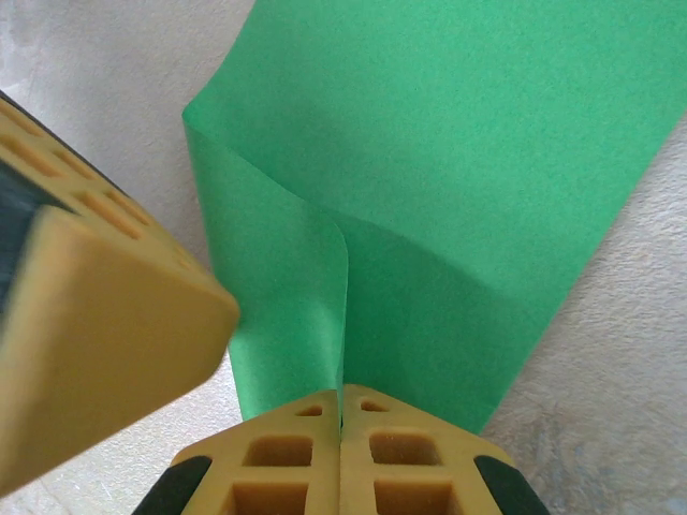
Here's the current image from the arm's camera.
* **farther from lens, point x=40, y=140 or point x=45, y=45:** point x=45, y=45
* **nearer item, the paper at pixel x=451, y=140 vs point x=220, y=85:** paper at pixel x=451, y=140
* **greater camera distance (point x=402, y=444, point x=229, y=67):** point x=229, y=67
